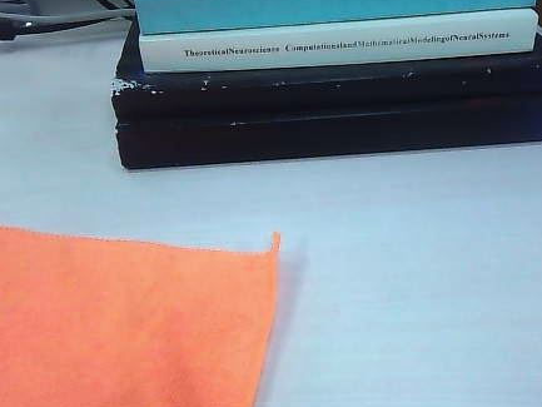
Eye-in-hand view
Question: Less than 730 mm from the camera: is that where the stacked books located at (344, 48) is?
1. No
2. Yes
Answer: 2

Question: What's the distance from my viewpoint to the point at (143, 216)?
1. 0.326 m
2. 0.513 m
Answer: 1

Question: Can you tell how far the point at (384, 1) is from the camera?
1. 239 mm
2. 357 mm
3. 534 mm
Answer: 2

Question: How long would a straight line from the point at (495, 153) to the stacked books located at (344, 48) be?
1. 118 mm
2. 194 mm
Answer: 1

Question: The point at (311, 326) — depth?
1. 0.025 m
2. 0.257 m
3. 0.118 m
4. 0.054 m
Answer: 2

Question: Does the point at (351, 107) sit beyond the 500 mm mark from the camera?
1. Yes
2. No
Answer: 2

